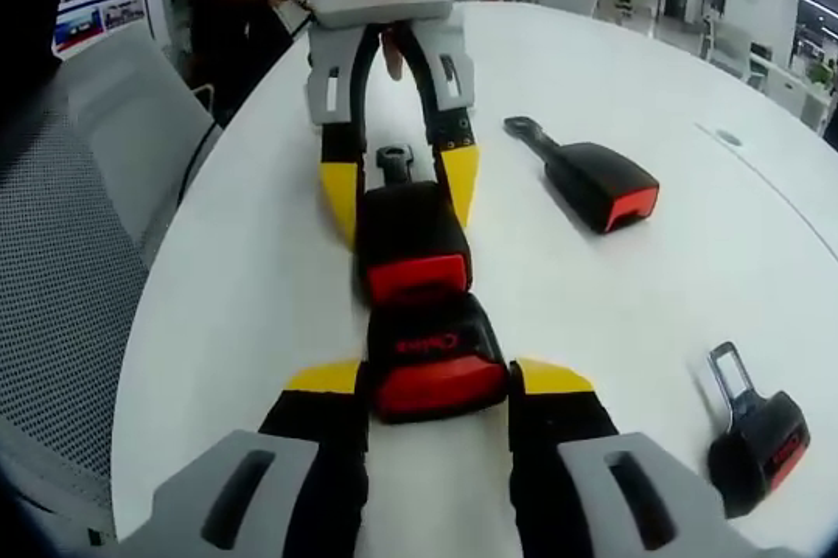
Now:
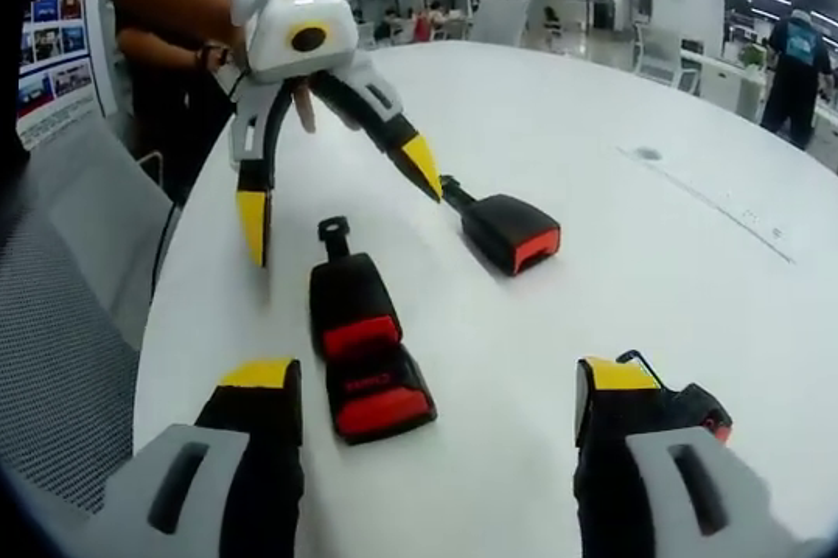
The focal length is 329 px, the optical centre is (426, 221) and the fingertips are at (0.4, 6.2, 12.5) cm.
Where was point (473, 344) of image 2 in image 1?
[555, 307]
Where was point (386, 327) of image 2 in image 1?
[453, 268]
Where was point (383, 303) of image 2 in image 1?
[453, 240]
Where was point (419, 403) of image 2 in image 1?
[494, 378]
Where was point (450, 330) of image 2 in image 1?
[529, 285]
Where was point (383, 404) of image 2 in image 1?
[446, 376]
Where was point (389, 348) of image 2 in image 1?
[455, 297]
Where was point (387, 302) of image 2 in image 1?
[460, 238]
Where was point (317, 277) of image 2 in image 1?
[369, 205]
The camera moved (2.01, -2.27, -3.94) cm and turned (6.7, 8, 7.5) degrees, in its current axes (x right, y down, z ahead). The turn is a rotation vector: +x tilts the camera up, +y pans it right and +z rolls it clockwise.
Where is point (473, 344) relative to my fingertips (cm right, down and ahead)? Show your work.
Same point in image 1: (555, 307)
Lens distortion: too large to triangulate
Depth by eye ~ 19.4 cm
Right of the camera ~ 2.9 cm
Down from the camera ~ 7.7 cm
From the fingertips = (right, down, depth) - fingertips = (2.9, 7.7, 19.4) - (0.4, 6.2, 12.5) = (2.5, 1.5, 6.9) cm
Between the fingers? no
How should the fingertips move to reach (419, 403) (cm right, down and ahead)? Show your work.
Same point in image 1: (494, 378)
Lens distortion: too large to triangulate
Depth by eye ~ 14.1 cm
Right of the camera ~ -0.4 cm
Down from the camera ~ 8.7 cm
From the fingertips = (right, down, depth) - fingertips = (-0.4, 8.7, 14.1) - (0.4, 6.2, 12.5) = (-0.8, 2.5, 1.6) cm
Between the fingers? no
